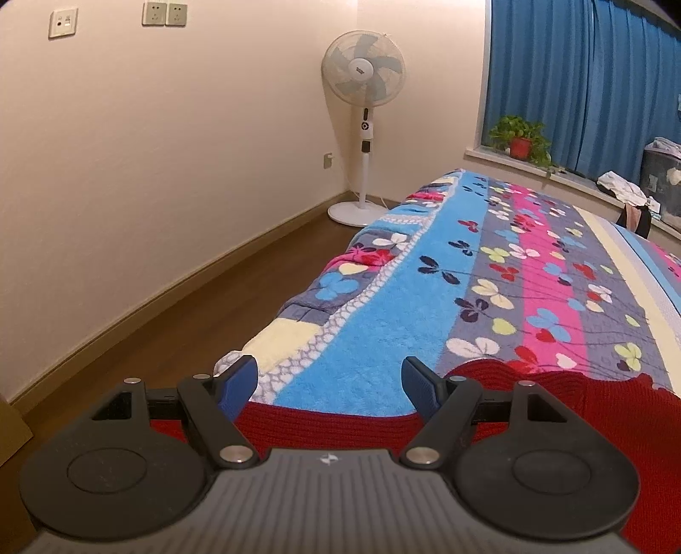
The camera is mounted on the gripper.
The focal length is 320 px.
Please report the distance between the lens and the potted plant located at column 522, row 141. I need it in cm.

About 155.9cm.

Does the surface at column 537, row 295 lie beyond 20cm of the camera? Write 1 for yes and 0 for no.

1

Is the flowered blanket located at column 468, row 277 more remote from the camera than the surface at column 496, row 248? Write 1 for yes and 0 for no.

0

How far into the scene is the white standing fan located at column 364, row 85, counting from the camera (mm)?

About 1423mm.

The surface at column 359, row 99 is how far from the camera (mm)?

About 1496mm.

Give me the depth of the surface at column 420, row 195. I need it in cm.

About 85.0cm.

